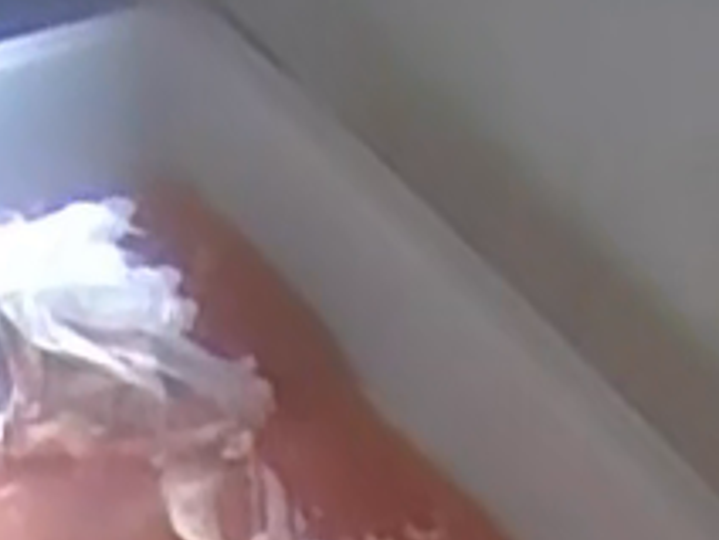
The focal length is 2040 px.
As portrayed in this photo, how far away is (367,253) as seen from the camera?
2.818 ft

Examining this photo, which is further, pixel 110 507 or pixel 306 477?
pixel 306 477

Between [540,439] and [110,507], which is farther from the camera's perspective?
[540,439]

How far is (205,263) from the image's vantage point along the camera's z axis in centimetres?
91.4

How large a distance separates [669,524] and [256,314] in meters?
0.20

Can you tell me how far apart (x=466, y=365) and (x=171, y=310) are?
138mm

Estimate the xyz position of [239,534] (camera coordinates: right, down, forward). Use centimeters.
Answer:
(-4.8, 10.6, 81.4)

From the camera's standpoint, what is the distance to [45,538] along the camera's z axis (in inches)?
31.19

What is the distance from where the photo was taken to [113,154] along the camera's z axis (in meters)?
0.89

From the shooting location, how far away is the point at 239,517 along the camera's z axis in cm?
81.4

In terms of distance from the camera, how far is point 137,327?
80.2 centimetres

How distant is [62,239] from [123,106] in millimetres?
84

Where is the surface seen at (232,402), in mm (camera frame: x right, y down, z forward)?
(-51, 53, 817)

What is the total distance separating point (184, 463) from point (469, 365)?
0.14m

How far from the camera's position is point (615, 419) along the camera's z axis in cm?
86.9

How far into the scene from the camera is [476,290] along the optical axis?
844 mm

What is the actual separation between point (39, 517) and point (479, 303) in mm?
201

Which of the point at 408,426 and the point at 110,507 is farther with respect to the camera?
the point at 408,426

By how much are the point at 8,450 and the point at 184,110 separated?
0.534 ft

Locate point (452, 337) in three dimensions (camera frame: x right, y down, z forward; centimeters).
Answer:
(3.9, 2.9, 87.1)

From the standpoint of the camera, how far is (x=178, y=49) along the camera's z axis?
0.83m
